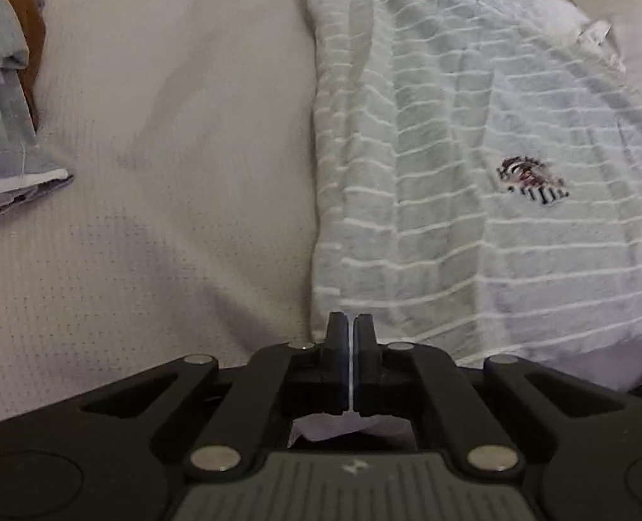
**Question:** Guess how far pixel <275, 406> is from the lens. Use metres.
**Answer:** Roughly 0.082 metres

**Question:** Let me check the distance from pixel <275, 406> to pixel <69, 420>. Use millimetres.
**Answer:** Roughly 37 millimetres

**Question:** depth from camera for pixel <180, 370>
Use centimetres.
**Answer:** Roughly 9.1 centimetres

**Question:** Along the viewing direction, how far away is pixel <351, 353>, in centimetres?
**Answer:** Roughly 11.2 centimetres

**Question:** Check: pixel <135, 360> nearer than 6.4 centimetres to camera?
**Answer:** No

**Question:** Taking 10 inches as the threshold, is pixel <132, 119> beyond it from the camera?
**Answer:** No

